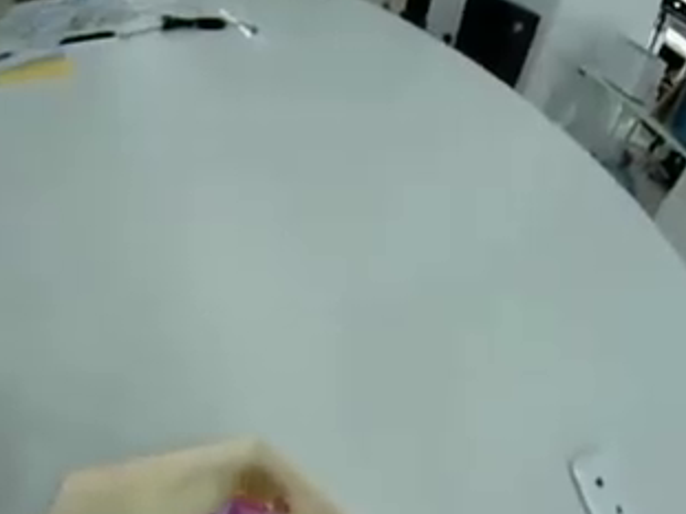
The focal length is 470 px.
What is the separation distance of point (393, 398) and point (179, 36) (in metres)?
0.852

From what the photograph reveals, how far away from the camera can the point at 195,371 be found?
0.315m

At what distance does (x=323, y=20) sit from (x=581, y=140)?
6.549 ft

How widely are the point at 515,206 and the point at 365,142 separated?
21.9cm

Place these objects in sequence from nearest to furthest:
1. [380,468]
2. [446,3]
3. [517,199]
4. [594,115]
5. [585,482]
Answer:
1. [380,468]
2. [585,482]
3. [517,199]
4. [594,115]
5. [446,3]

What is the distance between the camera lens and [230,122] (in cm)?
59.4

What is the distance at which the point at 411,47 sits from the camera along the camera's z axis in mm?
1125

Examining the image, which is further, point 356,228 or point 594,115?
point 594,115

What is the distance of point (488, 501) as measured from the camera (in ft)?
0.983

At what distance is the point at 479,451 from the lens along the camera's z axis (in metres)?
0.329

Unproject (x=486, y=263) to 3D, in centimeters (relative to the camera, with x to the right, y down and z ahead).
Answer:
(15.8, 0.1, 50.2)

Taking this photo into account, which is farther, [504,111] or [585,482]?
[504,111]

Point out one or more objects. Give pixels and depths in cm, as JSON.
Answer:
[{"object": "tray", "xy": [106, 506], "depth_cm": 21.4}]

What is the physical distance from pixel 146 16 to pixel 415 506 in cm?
107.6

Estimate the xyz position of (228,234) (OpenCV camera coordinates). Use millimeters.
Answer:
(-105, -22, 428)

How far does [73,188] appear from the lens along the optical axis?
0.436m

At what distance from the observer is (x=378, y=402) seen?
337mm

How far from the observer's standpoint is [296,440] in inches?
11.69
